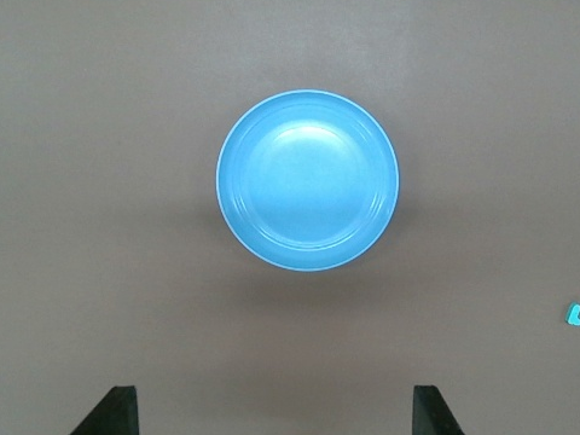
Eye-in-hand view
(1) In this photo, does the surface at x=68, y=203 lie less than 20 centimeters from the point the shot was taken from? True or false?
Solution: false
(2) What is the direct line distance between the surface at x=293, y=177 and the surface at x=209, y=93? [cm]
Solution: 12.9 centimeters
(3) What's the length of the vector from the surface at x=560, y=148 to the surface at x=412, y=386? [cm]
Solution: 32.9 centimeters
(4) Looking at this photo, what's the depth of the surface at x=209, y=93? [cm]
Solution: 51.7 centimeters
